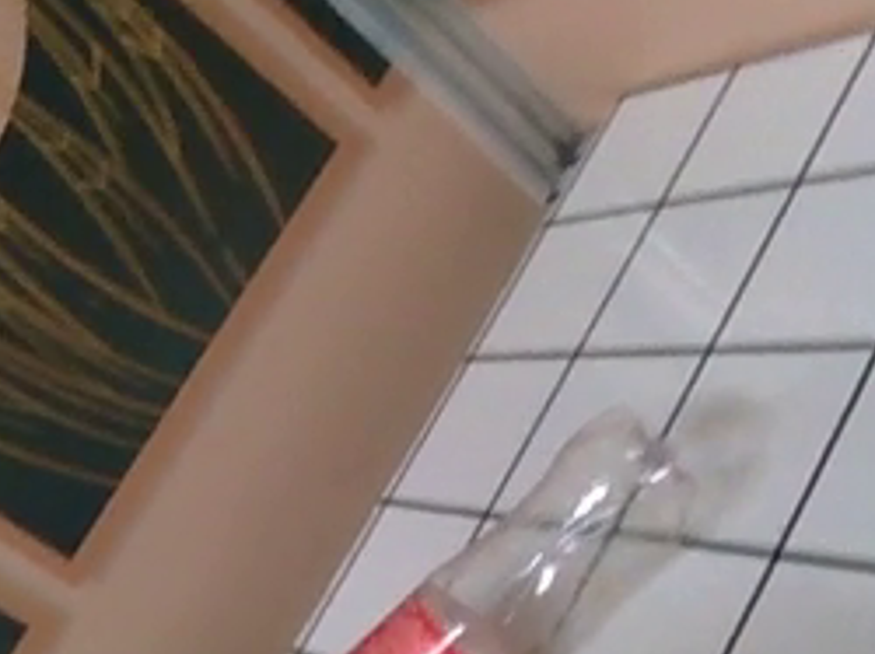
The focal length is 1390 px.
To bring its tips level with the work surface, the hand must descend 30.1 centimetres.
